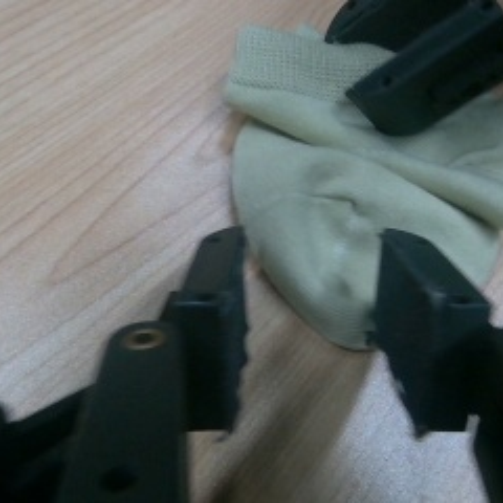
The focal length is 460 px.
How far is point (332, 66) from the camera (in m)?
0.125
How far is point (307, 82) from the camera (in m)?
0.128
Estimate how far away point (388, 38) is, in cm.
12.3
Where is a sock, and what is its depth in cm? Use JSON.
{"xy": [372, 198], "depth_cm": 10.8}
